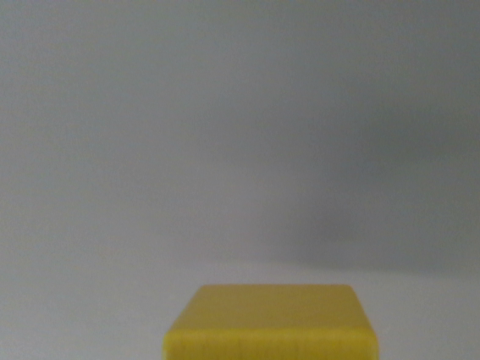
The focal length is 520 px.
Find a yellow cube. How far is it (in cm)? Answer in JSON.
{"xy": [245, 345], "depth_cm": 9.7}
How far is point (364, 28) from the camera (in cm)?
19.7
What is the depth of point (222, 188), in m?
0.21
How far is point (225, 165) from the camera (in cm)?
20.7
